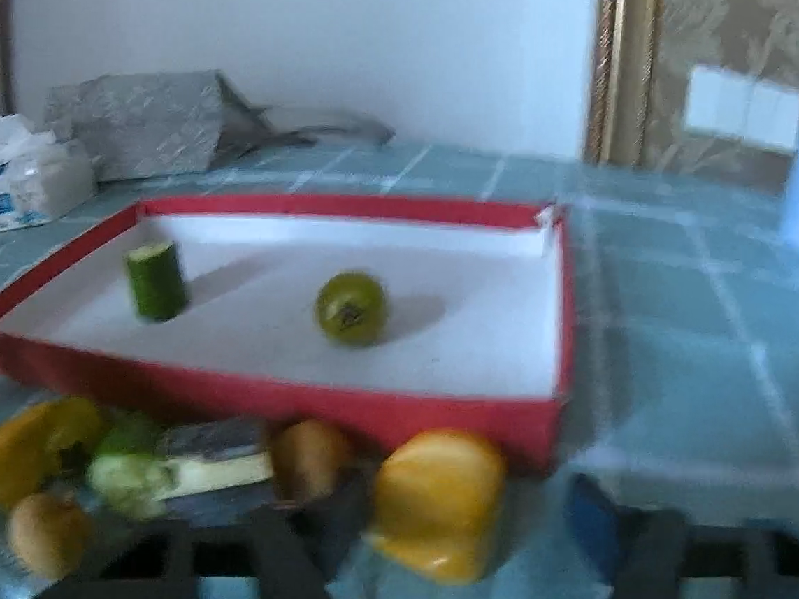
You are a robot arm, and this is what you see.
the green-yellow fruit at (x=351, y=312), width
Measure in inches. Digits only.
1.3
